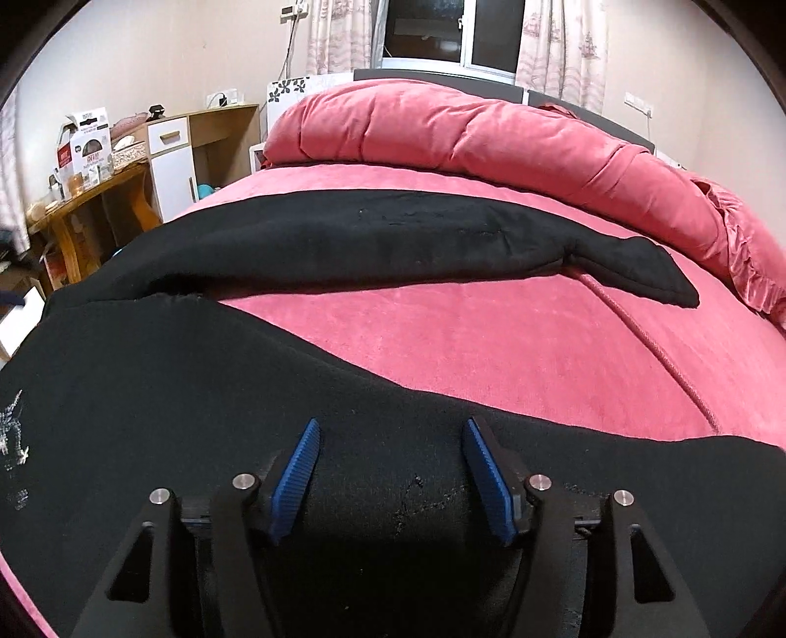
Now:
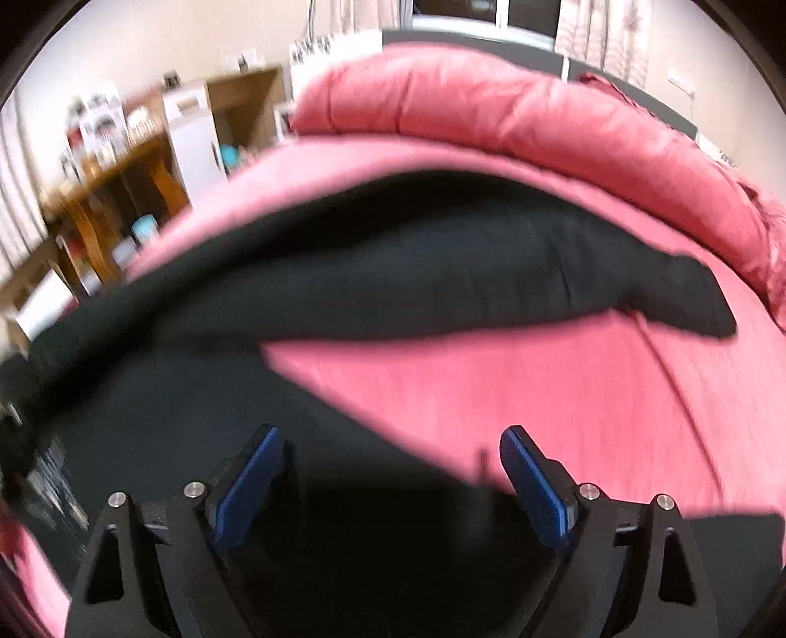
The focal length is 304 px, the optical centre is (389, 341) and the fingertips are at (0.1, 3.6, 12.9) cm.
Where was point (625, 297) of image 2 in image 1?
[568, 255]
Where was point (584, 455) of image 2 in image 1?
[543, 385]
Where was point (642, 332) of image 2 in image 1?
[593, 287]
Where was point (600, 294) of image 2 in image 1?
[542, 252]
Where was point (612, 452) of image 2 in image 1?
[575, 383]
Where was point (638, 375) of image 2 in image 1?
[593, 320]
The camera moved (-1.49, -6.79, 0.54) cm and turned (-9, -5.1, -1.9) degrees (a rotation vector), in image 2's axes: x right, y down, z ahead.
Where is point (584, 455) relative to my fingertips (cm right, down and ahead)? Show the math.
In image 1: (543, 385)
Lens distortion: too large to triangulate
Estimated depth ≈ 14.7 cm
Right of the camera ≈ 11.8 cm
Down from the camera ≈ 6.9 cm
From the fingertips = (right, down, depth) − fingertips = (11.8, 6.9, 14.7) − (0.1, 3.6, 12.9) = (11.7, 3.3, 1.8) cm
Between the fingers? no
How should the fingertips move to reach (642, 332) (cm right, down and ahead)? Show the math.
In image 1: (593, 287)
Lens distortion: too large to triangulate
Estimated depth ≈ 21.2 cm
Right of the camera ≈ 23.9 cm
Down from the camera ≈ -0.8 cm
From the fingertips = (right, down, depth) − fingertips = (23.9, -0.8, 21.2) − (0.1, 3.6, 12.9) = (23.8, -4.4, 8.3) cm
Between the fingers? no
